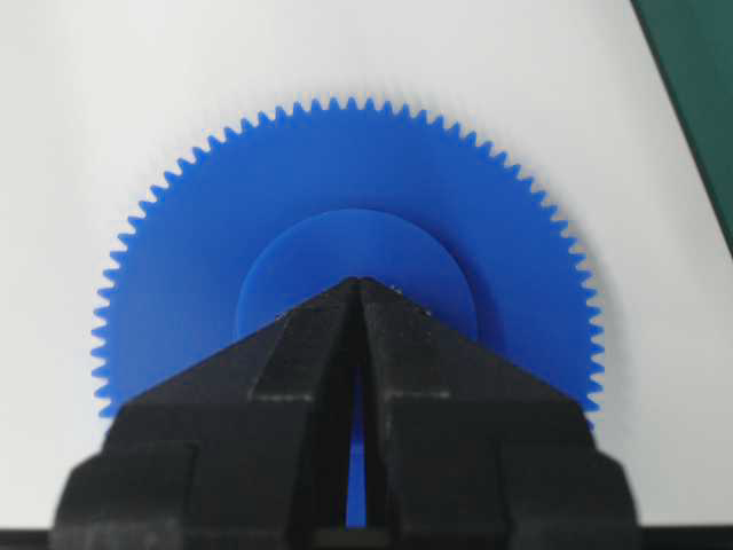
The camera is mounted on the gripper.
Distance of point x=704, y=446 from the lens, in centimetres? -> 19.2
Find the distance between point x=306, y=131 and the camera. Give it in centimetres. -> 17.7
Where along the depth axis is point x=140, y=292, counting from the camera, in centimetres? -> 17.4
